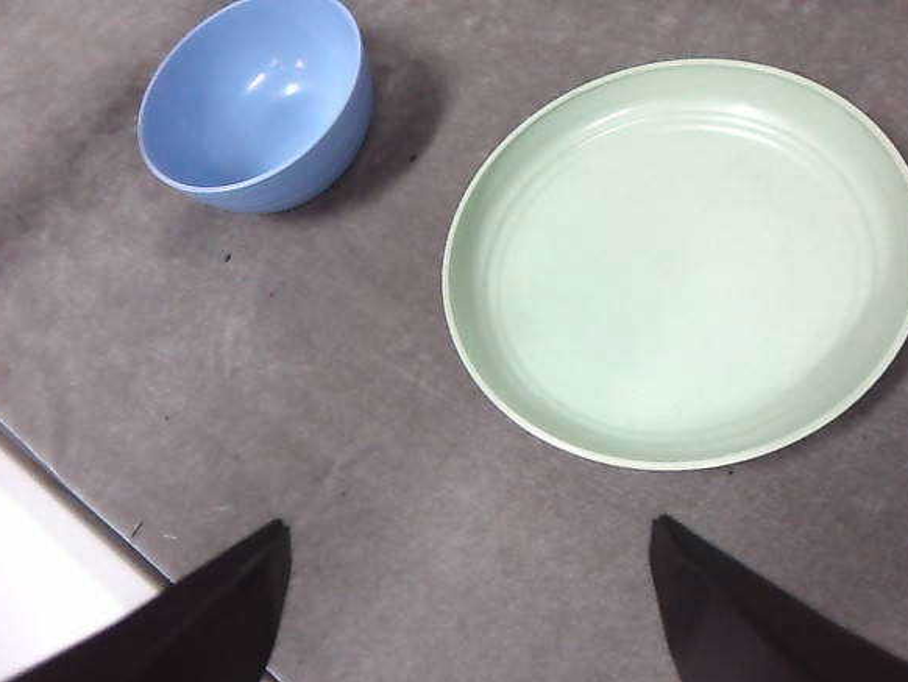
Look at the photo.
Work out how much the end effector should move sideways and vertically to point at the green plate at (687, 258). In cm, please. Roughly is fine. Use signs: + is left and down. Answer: -10, 0
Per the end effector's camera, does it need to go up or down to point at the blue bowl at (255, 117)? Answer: up
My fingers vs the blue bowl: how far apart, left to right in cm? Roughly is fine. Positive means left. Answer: 13
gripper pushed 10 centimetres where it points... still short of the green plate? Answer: yes
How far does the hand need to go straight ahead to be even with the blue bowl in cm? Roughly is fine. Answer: 37
